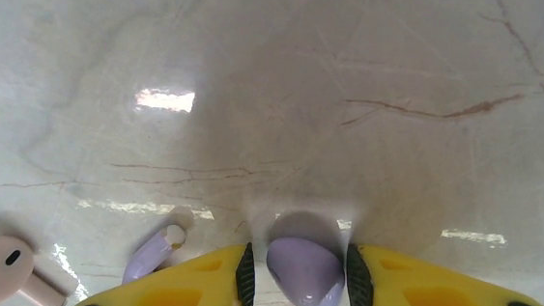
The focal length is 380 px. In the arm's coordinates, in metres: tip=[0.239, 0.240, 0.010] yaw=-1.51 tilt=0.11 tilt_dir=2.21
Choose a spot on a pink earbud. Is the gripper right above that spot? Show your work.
Pink earbud: pixel (13, 274)
Spot straight below the gripper: (301, 264)
Gap right in the picture ~ -0.073 m
Gap up in the picture ~ -0.004 m
Picture right, in the arm's axes = (cos(yaw), sin(yaw)) = (cos(-1.51), sin(-1.51)) = (0.061, -0.998)
Picture up, in the arm's axes = (-sin(yaw), cos(yaw)) = (0.998, 0.061)
Move = gap right * picture right + gap up * picture up = -0.073 * (0.061, -0.998) + (-0.004) * (0.998, 0.061) = (-0.008, 0.073) m
Target = tip + move = (0.239, 0.240) + (-0.008, 0.073) = (0.231, 0.313) m
Distance to move = sqrt((-0.008)**2 + 0.073**2) = 0.073 m
Lined up (within 0.02 m)? 0.073 >= 0.02, so no
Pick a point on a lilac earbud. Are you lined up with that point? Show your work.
Lilac earbud: pixel (169, 237)
Spot straight below the gripper: (301, 264)
Gap right in the picture ~ -0.030 m
Gap up in the picture ~ 0.010 m
Picture right, in the arm's axes = (cos(yaw), sin(yaw)) = (cos(-1.51), sin(-1.51)) = (0.061, -0.998)
Picture up, in the arm's axes = (-sin(yaw), cos(yaw)) = (0.998, 0.061)
Move = gap right * picture right + gap up * picture up = -0.030 * (0.061, -0.998) + 0.010 * (0.998, 0.061) = (0.008, 0.031) m
Target = tip + move = (0.239, 0.240) + (0.008, 0.031) = (0.247, 0.271) m
Distance to move = sqrt(0.008**2 + 0.031**2) = 0.032 m
Lined up (within 0.02 m)? 0.032 >= 0.02, so no
